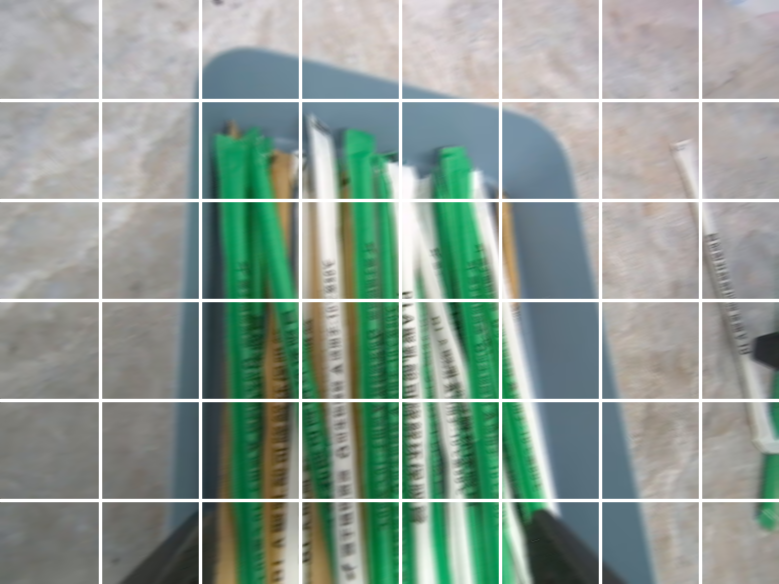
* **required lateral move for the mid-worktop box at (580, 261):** right
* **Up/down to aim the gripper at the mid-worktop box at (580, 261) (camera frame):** up
